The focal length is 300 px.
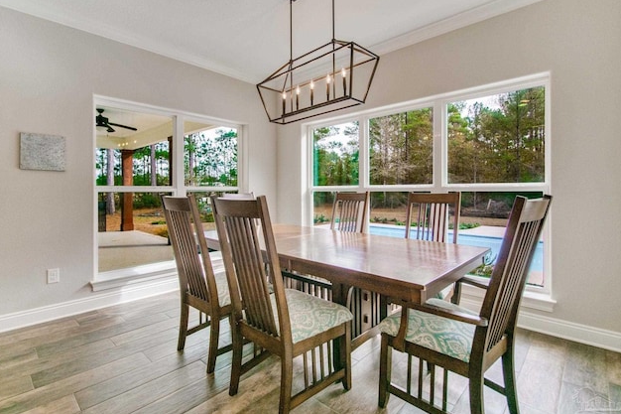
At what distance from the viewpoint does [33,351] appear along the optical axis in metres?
2.14

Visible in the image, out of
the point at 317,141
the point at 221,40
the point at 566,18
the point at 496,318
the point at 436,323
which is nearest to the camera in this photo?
the point at 496,318

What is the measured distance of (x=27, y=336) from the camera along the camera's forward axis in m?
2.38

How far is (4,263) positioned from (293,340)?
2.66 m

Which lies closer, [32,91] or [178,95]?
[32,91]

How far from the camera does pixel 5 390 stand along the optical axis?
1.73m

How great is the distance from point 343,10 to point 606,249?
2.77 metres

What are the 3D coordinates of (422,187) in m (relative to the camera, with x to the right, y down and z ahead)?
(1.17, -0.21, 3.18)

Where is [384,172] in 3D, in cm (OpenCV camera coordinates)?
(86, -40, 353)

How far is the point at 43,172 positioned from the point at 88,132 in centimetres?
52

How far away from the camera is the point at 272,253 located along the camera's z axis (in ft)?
4.39

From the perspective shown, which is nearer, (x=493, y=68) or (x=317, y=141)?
(x=493, y=68)

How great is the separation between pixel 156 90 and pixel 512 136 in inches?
139

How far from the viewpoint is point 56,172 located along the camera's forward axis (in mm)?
2709

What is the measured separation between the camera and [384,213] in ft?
11.6

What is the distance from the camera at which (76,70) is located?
9.16 feet

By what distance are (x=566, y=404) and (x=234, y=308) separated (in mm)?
1831

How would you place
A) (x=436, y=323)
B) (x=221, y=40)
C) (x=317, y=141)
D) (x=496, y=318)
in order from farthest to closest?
(x=317, y=141) > (x=221, y=40) > (x=436, y=323) > (x=496, y=318)

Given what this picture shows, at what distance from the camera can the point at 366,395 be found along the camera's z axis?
1.66m

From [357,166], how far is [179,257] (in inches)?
95.5

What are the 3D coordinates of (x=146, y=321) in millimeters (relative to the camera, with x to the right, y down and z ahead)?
(-1437, 999, 2649)

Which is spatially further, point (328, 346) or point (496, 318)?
point (328, 346)

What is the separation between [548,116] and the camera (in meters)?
2.45
